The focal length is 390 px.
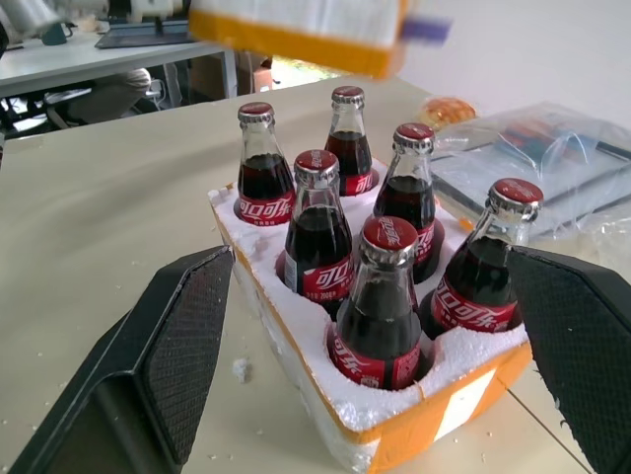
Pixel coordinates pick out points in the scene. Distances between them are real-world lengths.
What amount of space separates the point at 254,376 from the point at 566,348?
0.28 m

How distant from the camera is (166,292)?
2.75 inches

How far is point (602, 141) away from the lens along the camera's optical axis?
55.2 centimetres

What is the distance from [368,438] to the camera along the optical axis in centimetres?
19.9

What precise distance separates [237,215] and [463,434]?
24.8 cm

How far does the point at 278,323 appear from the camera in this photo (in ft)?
0.87

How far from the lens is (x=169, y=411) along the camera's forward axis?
0.211 ft

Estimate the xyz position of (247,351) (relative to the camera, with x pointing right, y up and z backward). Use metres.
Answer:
(-0.055, -0.100, -0.340)

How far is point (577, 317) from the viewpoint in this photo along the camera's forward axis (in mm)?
73

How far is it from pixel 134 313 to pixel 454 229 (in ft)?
0.94

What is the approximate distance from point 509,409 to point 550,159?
376mm

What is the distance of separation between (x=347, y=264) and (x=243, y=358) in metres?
0.13

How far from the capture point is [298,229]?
0.26 metres

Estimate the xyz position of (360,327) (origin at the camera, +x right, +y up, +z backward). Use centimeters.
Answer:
(2.6, -4.8, -20.5)

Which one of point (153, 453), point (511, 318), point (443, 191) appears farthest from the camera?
point (443, 191)

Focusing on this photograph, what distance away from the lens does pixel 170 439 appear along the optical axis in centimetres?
6.5

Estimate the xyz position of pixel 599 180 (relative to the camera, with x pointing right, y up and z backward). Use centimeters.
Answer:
(36.8, 7.2, -49.1)

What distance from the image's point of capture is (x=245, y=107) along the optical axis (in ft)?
1.00

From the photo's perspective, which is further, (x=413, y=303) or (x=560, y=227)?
(x=560, y=227)

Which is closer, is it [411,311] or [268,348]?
[411,311]

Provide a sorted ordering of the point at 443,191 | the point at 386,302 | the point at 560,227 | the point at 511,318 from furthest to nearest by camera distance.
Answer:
the point at 443,191 → the point at 560,227 → the point at 511,318 → the point at 386,302

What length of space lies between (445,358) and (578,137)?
1.664 feet

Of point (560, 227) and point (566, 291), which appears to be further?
point (560, 227)
